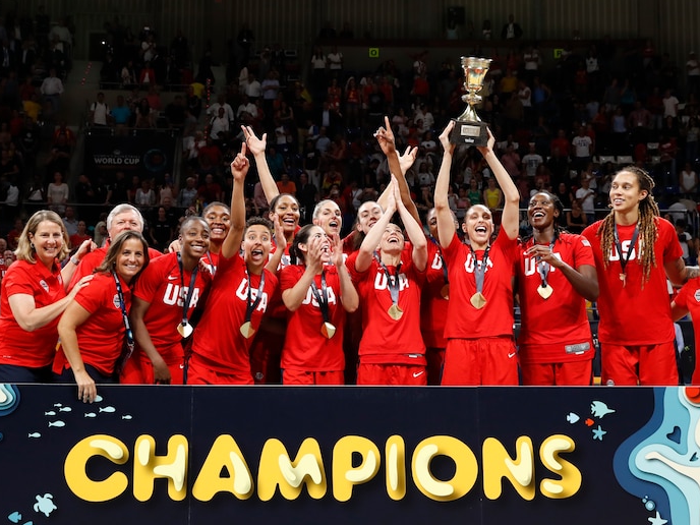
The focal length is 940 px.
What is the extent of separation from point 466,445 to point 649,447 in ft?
3.83

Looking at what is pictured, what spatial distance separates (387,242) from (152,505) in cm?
245

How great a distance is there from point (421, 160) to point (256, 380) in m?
12.5

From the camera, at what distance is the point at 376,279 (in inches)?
270

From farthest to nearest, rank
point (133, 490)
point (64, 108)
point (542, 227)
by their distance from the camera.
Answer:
point (64, 108), point (542, 227), point (133, 490)

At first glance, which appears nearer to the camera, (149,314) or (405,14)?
(149,314)

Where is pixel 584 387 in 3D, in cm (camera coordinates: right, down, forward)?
(149, 79, 593)

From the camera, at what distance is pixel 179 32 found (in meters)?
23.3

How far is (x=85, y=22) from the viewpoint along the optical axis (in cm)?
2418

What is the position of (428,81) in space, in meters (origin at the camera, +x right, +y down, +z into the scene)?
(1.86, -4.26, 22.15)

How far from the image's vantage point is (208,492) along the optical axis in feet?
19.0

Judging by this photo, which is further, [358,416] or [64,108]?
[64,108]

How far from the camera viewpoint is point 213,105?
20.8 meters

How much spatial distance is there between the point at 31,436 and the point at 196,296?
1478 millimetres

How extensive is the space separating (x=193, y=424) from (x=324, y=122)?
15.4 metres

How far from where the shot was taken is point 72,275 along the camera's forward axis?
21.9 ft

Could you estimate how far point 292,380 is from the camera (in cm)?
661

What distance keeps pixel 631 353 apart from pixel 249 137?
3.34 meters

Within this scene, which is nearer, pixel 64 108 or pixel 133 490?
pixel 133 490

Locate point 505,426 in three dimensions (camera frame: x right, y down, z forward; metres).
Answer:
(0.98, 1.04, 5.92)

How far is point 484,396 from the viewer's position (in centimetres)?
594

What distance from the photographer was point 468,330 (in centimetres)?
654

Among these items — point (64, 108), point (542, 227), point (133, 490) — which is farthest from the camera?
point (64, 108)
